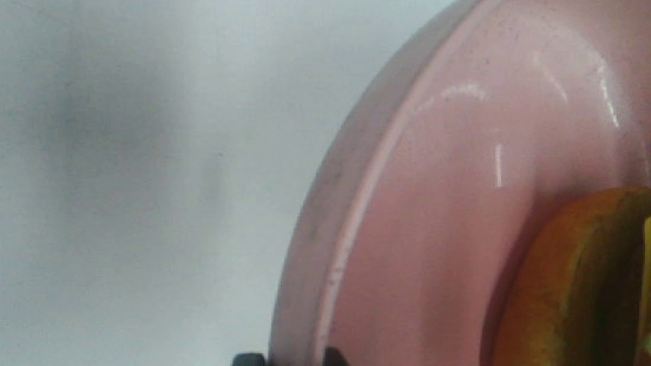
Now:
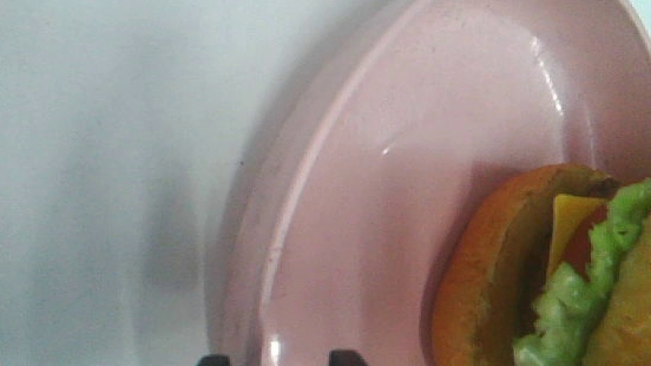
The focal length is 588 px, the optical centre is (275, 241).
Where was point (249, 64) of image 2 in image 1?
[228, 102]
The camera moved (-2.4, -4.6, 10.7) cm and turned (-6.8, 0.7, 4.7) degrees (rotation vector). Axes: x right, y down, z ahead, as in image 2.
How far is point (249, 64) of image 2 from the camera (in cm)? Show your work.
Same point in image 1: (228, 102)
Lens distortion: small
Without the rotation = (228, 102) rotated by (6.8, -0.7, -4.7) degrees = (204, 31)
Parallax in x = 204 - 249 = -45 px
Pixels from centre = 204 - 275 = -71 px
Depth = (focal length × move right - pixels from centre × move ahead) / parallax = (588 × (-2.4) - (-71) × 10.7) / (-45) = (-1411.2 - (-759.7)) / (-45) = -651.5 / (-45) = 14.5 cm
